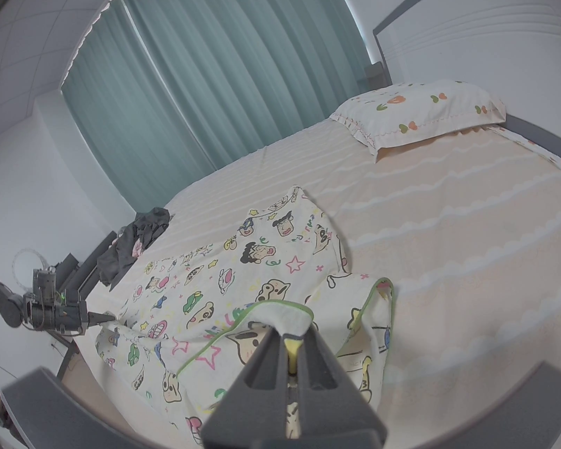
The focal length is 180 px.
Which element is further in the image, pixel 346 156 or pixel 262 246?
pixel 346 156

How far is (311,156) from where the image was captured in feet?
1.92

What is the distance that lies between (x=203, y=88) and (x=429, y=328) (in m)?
1.90

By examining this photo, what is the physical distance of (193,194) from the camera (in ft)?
3.64

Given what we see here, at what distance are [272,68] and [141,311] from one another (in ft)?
5.41

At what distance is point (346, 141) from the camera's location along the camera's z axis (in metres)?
0.53

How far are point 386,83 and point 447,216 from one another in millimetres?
1211

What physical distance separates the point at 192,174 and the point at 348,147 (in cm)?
178.3

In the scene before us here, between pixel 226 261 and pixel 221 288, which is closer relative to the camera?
pixel 221 288

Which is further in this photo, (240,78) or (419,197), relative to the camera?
(240,78)

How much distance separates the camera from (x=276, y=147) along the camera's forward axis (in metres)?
1.01

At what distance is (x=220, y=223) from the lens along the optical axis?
493mm

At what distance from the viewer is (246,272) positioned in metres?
0.27

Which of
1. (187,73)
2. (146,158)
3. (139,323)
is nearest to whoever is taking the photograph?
(139,323)

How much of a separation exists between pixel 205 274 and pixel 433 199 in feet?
1.33

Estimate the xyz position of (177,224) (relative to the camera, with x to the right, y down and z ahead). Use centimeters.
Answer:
(-45.0, 0.0, 73.0)

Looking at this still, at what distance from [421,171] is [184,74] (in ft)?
6.21

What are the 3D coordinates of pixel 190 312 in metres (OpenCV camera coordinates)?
(-0.150, 0.144, 0.264)

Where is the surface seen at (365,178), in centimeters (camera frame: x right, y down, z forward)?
(16.3, -8.9, 32.1)

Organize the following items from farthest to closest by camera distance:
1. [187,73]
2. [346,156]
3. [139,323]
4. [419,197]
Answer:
[187,73] > [346,156] > [139,323] > [419,197]

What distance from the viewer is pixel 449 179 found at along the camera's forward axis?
0.21m

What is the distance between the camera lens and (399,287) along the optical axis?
0.494 ft

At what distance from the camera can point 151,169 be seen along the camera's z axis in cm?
182.2
